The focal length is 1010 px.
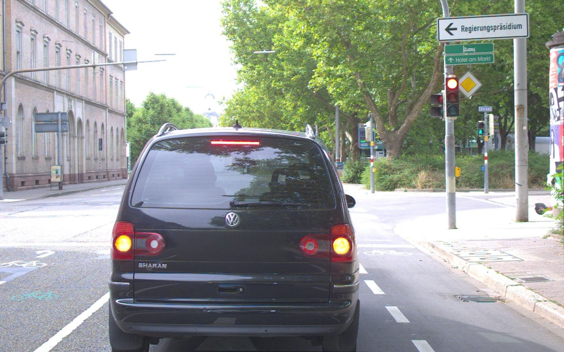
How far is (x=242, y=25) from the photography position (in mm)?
64744

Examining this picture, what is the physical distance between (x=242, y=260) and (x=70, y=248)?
10998 millimetres

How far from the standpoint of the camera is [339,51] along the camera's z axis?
4465 cm

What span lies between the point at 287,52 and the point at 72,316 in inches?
2214

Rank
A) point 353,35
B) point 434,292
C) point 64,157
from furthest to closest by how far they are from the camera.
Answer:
1. point 64,157
2. point 353,35
3. point 434,292

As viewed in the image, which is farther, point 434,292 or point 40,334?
point 434,292

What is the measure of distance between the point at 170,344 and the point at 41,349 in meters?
1.76

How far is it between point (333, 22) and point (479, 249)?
26782mm

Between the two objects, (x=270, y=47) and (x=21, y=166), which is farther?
(x=270, y=47)

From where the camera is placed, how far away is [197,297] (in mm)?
6405

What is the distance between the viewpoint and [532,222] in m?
21.5

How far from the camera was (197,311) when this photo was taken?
6440 millimetres

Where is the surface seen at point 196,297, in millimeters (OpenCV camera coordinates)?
(-536, 796, 6439)

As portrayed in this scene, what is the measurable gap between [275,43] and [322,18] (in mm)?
24098

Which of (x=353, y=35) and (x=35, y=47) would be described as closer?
(x=353, y=35)

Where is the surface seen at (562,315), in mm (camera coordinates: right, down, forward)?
(2703, 1364, 9646)

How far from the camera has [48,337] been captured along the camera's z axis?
8478mm

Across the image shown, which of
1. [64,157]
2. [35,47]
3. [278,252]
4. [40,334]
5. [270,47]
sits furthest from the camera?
[270,47]

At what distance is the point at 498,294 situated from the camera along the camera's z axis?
38.6 ft

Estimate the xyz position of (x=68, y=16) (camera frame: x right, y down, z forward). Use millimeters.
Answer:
(-13288, -9740, 63200)

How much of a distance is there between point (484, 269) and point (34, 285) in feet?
19.0

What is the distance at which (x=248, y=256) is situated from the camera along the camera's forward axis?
6.46m

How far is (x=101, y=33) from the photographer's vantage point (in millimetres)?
74444
